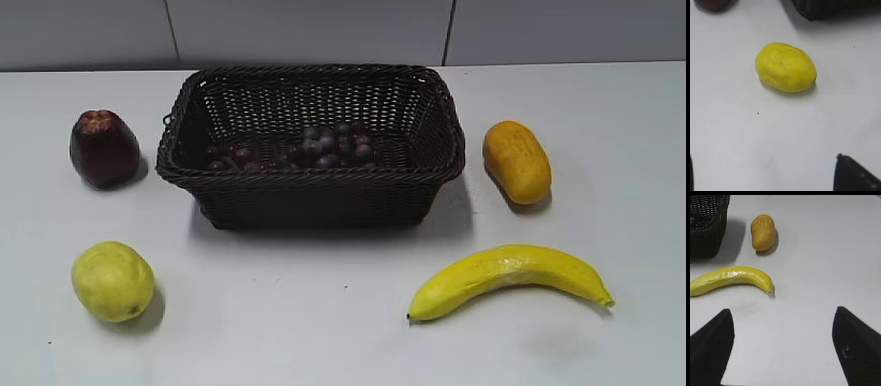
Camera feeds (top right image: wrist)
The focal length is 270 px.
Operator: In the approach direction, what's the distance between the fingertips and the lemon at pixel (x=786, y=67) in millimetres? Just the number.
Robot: 162
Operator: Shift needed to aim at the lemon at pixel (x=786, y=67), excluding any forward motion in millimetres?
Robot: right 24 and up 11
